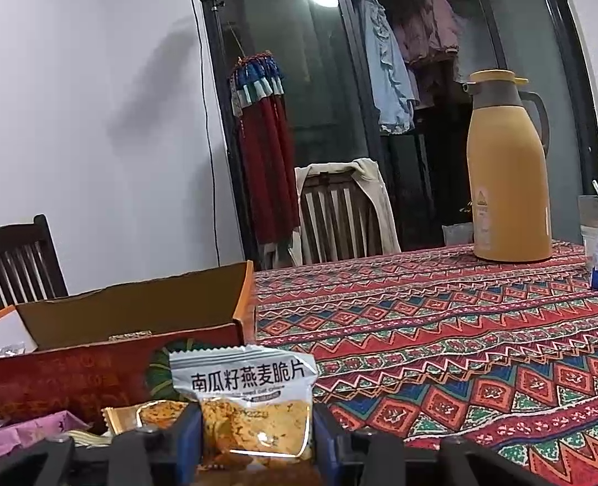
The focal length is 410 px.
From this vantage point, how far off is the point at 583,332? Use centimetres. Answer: About 31cm from the camera.
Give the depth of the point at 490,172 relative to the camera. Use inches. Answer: It's roughly 24in from the lens.
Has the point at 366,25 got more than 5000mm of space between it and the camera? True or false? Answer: false
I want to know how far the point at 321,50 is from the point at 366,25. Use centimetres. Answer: approx 58cm
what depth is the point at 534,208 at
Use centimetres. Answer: It's roughly 58cm from the lens.
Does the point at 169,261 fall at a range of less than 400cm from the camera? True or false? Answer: true
